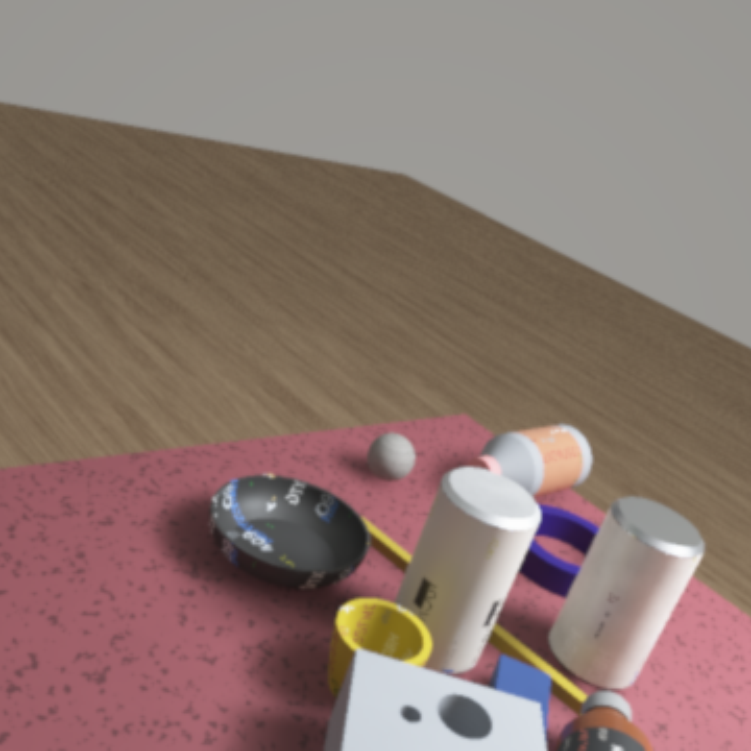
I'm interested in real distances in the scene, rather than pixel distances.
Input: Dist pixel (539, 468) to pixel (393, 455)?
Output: 13.7 centimeters.
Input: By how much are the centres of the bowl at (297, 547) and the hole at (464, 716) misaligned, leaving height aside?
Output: 20.7 centimeters.
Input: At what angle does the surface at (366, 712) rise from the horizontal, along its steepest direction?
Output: 0°.
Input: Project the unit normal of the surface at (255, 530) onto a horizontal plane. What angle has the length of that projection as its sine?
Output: 1°.
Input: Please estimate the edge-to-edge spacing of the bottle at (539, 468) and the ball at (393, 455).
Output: 4.8 centimeters.
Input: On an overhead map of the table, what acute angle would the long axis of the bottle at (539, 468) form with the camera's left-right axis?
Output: 42°.
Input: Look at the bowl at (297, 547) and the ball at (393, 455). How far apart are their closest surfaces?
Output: 9.6 centimeters.
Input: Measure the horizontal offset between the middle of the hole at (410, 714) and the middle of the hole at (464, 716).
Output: 3.1 centimeters.
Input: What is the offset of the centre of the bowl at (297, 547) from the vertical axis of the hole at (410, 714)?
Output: 20.0 centimeters.
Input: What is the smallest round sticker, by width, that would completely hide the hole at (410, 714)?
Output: 1.2 centimeters.
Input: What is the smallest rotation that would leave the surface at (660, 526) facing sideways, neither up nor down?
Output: 90°.
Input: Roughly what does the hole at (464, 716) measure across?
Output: 3.1 centimeters.
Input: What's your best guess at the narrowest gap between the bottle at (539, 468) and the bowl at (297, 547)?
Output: 15.8 centimeters.
